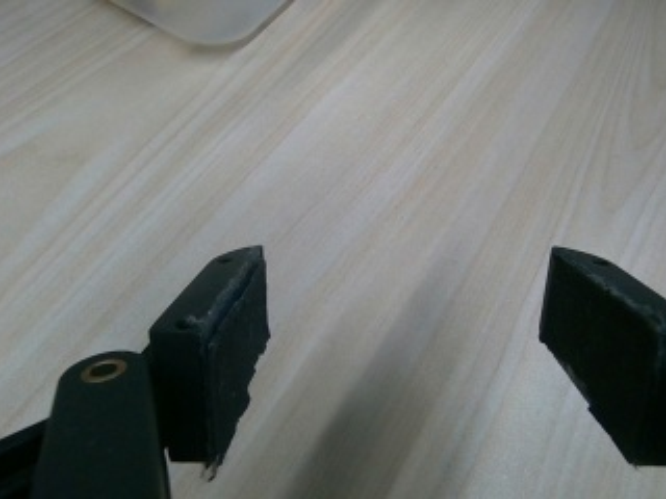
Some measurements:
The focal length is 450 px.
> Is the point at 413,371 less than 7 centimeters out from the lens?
no
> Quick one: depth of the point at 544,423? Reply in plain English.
That's 13.4 centimeters.
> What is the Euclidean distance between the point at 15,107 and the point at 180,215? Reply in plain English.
7.5 centimeters
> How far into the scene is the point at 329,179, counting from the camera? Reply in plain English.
It's roughly 16.6 centimeters from the lens.
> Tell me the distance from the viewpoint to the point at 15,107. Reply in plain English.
That's 17.0 centimeters.
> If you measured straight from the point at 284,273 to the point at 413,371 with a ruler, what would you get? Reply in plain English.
Close to 5.2 centimeters.
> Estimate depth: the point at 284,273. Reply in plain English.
Looks like 15.0 centimeters.
